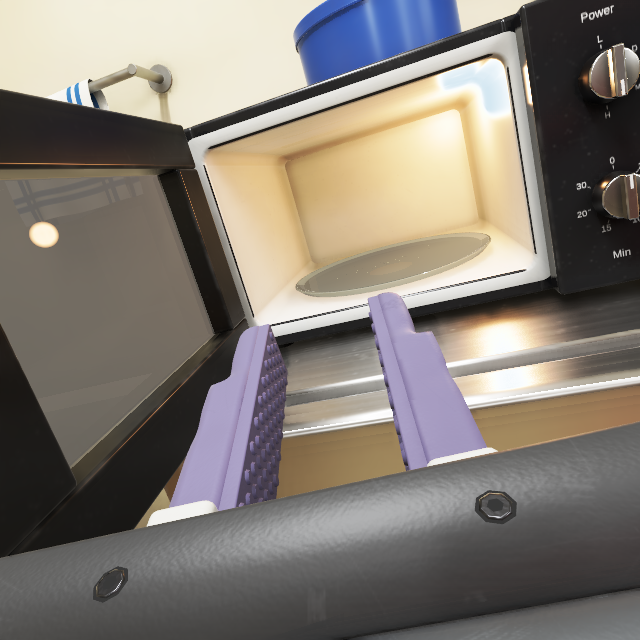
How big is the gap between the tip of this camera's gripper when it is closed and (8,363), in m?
0.161

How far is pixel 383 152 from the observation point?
0.740m

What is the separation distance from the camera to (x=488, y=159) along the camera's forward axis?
604 mm

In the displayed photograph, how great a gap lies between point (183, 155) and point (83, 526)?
13.28 inches

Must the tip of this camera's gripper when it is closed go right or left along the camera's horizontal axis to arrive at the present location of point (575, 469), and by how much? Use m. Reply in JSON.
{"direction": "right", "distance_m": 0.029}

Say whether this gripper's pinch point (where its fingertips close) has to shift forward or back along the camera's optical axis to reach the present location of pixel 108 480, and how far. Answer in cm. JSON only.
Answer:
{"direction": "forward", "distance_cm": 10.9}

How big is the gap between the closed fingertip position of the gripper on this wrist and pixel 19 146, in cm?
21.6

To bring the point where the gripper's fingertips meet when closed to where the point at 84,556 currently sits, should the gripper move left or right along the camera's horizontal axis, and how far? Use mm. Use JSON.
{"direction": "left", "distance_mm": 36}

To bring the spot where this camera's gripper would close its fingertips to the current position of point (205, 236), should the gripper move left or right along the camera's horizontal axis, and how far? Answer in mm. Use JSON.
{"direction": "left", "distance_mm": 114}

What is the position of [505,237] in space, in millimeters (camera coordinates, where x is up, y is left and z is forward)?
(106, -238, 597)

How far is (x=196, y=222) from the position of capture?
445mm

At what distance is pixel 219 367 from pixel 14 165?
22.9 cm

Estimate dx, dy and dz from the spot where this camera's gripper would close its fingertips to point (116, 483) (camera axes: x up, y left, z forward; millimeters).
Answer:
(-89, 119, 114)

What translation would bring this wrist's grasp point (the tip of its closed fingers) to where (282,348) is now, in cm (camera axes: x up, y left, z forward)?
(-3.1, 4.9, 43.0)

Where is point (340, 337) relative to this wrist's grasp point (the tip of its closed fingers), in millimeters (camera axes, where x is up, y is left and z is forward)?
(-16, -23, 408)

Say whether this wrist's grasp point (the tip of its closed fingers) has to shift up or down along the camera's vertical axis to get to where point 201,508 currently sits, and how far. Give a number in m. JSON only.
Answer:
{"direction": "down", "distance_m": 0.028}

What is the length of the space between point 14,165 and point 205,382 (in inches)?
8.26

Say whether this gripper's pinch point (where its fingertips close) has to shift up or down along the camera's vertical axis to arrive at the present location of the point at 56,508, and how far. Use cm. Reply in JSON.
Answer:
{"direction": "down", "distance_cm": 8.7}

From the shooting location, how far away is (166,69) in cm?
87.7

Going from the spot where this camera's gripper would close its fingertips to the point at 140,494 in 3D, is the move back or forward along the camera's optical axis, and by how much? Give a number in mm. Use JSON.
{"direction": "forward", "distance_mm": 132}
